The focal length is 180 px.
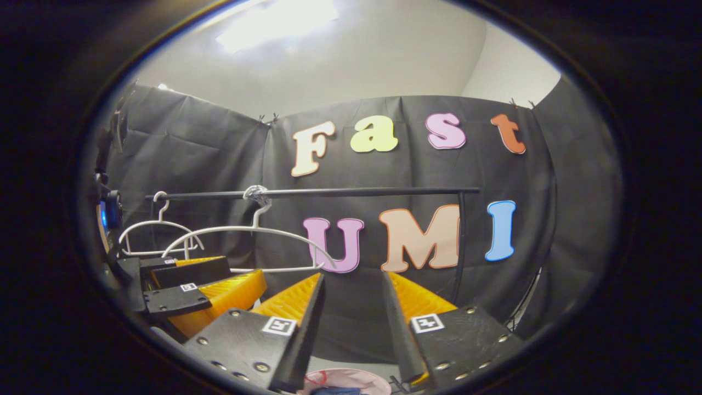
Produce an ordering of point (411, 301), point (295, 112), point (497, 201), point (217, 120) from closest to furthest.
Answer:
point (411, 301), point (497, 201), point (217, 120), point (295, 112)

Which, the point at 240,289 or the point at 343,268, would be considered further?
the point at 343,268

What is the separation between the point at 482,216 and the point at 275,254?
1.04 m

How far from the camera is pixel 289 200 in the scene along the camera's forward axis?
888mm

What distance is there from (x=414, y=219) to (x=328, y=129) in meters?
0.71

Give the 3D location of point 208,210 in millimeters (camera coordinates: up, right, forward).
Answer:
(-43, -671, 613)

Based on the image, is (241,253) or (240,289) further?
(241,253)

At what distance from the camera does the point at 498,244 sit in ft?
1.71

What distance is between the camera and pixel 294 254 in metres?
0.81

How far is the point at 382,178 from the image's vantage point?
29.70 inches

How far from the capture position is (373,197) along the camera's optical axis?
0.75 meters

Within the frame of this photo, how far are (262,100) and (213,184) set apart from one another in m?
0.80

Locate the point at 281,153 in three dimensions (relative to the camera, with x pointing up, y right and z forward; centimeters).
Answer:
(34.2, -44.2, 98.7)

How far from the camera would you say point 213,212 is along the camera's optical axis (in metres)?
0.64

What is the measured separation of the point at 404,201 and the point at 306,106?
1038 mm

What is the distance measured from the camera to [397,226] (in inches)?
26.49

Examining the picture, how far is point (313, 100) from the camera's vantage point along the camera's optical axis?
101.7cm

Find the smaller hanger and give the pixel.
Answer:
[156,230]
